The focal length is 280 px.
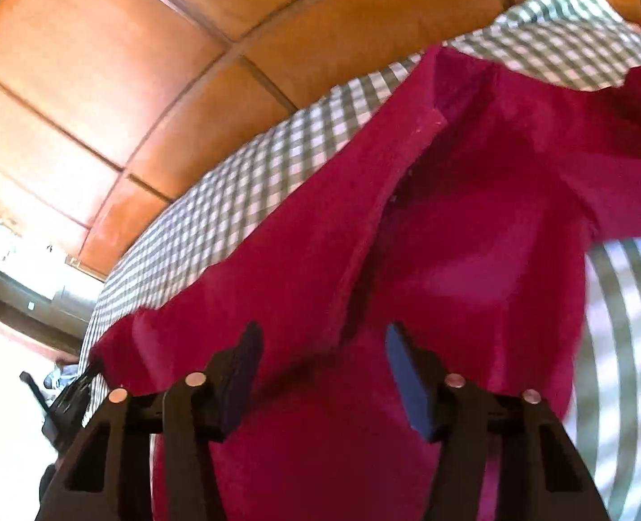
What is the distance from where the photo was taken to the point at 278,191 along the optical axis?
282 mm

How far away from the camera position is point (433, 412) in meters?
0.06

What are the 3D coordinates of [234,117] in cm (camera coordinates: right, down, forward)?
(-16.4, -27.3, 46.0)

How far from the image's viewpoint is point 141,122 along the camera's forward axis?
0.43 meters

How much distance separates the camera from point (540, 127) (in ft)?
0.40

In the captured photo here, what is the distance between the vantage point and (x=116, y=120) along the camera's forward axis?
40.8cm

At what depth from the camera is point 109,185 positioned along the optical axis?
21.11 inches

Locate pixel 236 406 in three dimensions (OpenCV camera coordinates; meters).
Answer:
(-0.026, 0.046, 0.075)

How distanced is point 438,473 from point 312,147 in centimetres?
29.4

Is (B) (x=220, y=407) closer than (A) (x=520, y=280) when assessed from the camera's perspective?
Yes

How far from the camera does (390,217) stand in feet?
0.54

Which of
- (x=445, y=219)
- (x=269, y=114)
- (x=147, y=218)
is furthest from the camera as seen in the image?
(x=147, y=218)

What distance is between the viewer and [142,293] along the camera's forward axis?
16.67 inches

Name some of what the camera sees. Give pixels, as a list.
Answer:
- checked pillow (569, 26)

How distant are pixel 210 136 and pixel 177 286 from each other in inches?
12.97

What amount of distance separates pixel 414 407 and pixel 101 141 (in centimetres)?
71.0

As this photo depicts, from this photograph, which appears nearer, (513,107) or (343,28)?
(513,107)

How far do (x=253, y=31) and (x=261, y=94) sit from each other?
0.13 m
